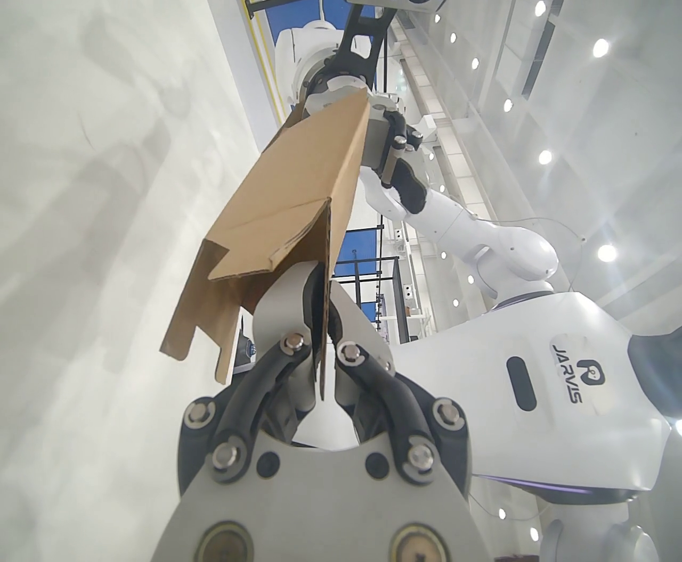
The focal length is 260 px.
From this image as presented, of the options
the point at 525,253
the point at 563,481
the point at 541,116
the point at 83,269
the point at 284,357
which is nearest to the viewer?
the point at 284,357

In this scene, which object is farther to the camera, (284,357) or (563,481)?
(563,481)

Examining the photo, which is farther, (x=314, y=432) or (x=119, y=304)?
(x=314, y=432)

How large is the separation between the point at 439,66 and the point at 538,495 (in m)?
7.48

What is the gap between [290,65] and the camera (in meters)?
0.26

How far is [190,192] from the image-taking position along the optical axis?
300 millimetres

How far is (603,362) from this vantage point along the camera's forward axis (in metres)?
0.29

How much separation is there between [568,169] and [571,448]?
466.4 centimetres

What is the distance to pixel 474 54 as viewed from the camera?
4.45 m

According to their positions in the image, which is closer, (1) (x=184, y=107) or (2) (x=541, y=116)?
(1) (x=184, y=107)

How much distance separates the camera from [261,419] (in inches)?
2.70

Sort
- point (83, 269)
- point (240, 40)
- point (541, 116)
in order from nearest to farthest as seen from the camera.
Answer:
point (83, 269) < point (240, 40) < point (541, 116)

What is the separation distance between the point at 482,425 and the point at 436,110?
22.654ft

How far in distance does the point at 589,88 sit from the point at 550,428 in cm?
469.4

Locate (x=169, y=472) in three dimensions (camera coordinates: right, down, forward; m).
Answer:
(-0.149, 0.177, 0.230)

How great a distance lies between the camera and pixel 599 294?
10.288 feet

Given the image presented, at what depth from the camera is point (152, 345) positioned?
0.747ft

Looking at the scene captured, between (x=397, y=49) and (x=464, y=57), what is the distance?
67.29 inches

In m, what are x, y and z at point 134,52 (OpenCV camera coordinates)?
(-0.176, -0.214, 0.212)

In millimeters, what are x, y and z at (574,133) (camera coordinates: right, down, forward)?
(3305, -2022, 3103)

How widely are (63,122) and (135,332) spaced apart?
0.527 ft

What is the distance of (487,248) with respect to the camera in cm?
48.9

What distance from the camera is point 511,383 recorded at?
0.34 metres
